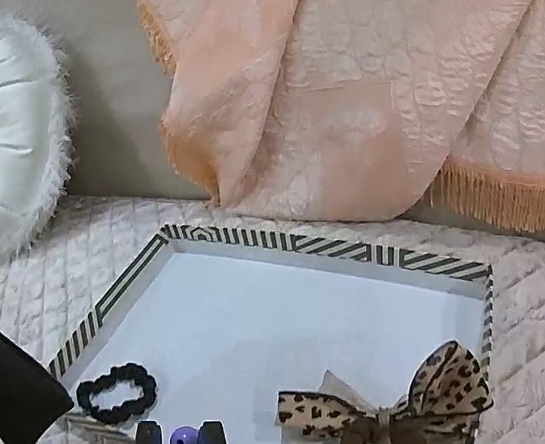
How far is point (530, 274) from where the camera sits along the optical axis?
38.9 centimetres

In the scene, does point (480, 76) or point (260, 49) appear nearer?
point (480, 76)

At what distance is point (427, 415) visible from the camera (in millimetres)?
266

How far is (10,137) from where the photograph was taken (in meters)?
0.53

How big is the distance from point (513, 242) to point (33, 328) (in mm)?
523

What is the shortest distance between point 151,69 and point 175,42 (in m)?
0.07

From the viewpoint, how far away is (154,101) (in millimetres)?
586

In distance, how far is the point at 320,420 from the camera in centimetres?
28.2

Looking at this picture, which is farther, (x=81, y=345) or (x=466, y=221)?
(x=466, y=221)

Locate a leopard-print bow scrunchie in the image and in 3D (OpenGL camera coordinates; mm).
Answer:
[386, 440], at (77, -131, -262)

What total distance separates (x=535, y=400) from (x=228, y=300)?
0.28 m

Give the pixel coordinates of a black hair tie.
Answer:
(117, 393)

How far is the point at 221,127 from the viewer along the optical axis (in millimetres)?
502

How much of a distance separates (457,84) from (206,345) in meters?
0.32

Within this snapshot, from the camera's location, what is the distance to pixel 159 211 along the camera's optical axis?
0.62 m

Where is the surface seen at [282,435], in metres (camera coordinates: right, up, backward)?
(0.011, -0.147, -0.301)

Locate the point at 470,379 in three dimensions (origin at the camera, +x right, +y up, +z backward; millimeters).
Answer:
(120, -84, -242)

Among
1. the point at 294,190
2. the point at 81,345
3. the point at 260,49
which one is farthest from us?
the point at 294,190

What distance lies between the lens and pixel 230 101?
47.6 centimetres
